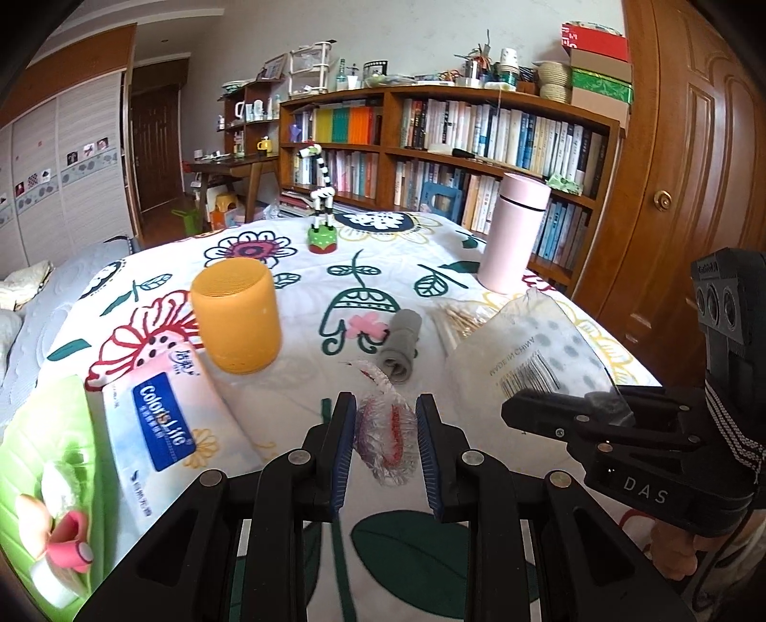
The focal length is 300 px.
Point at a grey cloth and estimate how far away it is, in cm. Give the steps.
Location: (397, 353)
Edge pixels: (384, 343), (415, 349)
Apparent size = sqrt((415 - 384)**2 + (349 - 343)**2) = 32 px
True size ~ 2.5 cm
Depth = focal length * true size / apparent size = 300 * 2.5 / 32 = 23.4 cm
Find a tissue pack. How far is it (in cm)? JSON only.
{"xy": [171, 428], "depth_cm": 12.9}
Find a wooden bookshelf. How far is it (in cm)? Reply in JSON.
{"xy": [395, 95], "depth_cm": 86.3}
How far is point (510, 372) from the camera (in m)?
0.15
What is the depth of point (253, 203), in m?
1.51
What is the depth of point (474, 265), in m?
0.44
